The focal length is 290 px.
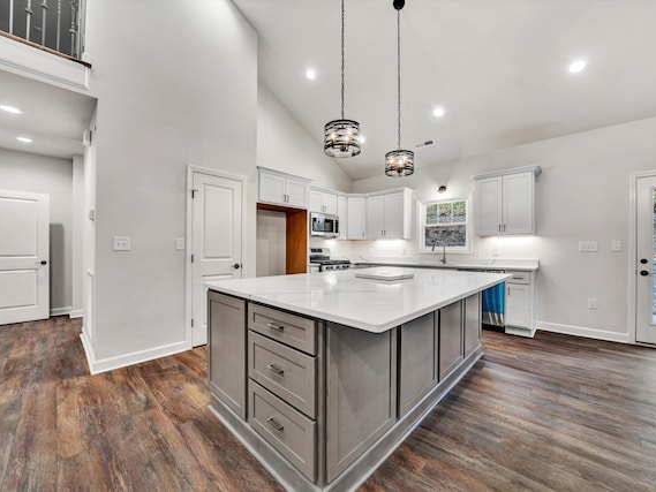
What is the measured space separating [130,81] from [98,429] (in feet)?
9.82

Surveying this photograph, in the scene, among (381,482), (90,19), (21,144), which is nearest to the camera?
(381,482)

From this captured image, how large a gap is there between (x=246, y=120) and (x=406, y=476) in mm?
3884

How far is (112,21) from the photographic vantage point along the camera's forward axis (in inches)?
108

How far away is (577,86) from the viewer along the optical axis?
3324 millimetres

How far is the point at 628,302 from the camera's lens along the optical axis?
348 centimetres

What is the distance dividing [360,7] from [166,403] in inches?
172

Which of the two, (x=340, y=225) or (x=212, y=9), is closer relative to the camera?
(x=212, y=9)

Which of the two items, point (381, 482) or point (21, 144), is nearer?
point (381, 482)

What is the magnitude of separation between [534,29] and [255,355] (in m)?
4.01

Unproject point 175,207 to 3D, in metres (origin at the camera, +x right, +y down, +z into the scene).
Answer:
(-1.64, -0.41, 3.14)

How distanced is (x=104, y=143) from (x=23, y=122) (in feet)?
4.92

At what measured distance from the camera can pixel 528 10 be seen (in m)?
2.84

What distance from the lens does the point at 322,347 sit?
1250mm

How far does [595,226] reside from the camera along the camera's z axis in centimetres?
370

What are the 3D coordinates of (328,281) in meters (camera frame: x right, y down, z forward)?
(0.00, 0.27, 2.20)

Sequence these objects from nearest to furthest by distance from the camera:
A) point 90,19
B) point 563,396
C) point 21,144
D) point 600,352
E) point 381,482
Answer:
point 381,482
point 563,396
point 90,19
point 600,352
point 21,144

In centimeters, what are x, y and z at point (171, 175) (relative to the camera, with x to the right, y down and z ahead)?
(-167, -75, 311)

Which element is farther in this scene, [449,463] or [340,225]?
[340,225]

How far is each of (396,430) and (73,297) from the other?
208 inches

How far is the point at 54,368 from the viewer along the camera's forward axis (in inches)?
106

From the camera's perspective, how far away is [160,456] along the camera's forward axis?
5.18 ft

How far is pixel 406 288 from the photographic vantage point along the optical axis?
1.87 m
